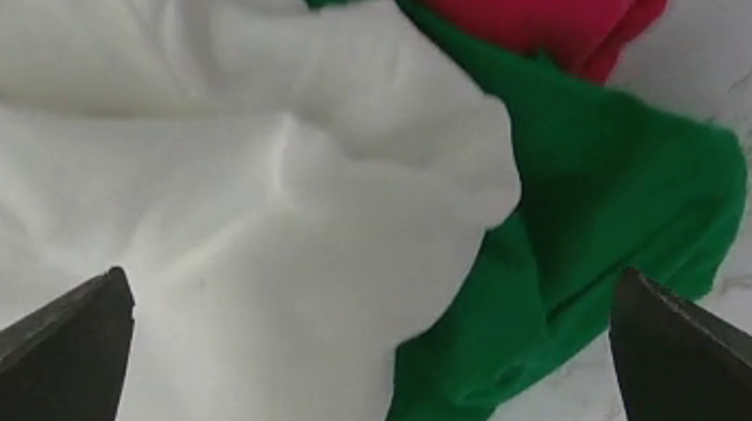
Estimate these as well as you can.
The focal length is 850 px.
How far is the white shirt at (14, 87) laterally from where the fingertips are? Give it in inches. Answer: left 2.8
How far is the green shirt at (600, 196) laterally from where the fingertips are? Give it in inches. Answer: right 2.2
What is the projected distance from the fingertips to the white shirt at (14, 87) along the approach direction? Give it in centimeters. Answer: 4.2
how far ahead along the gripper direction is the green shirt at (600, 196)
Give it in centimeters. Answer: 4.9
